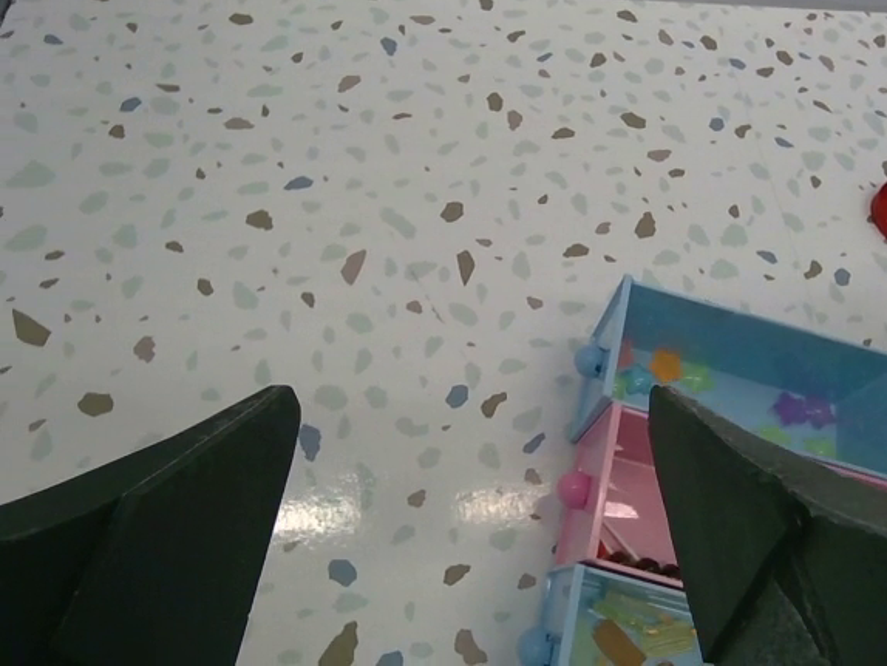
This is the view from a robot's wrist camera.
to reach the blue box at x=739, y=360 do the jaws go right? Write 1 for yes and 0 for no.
1

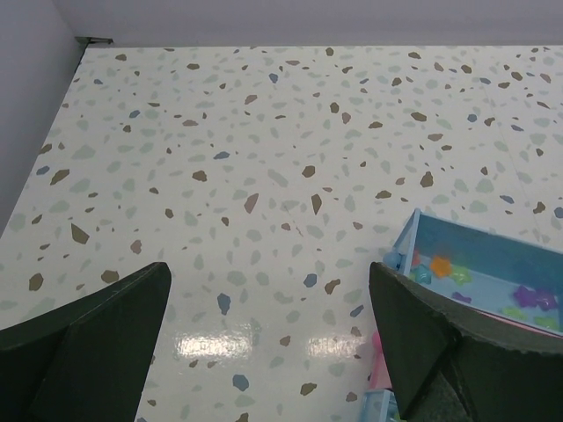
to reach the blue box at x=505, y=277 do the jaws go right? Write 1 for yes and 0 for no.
1

